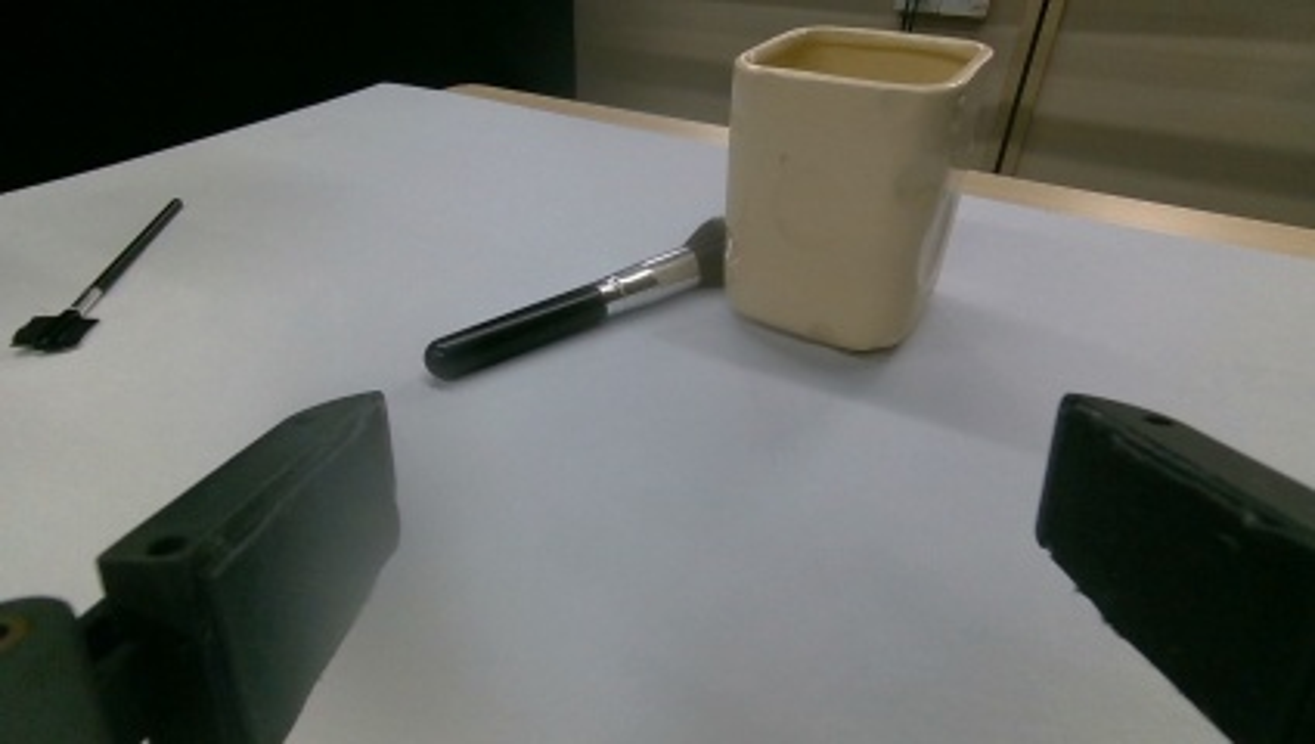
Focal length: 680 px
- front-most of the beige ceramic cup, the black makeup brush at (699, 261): the beige ceramic cup
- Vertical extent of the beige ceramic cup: 108 millimeters
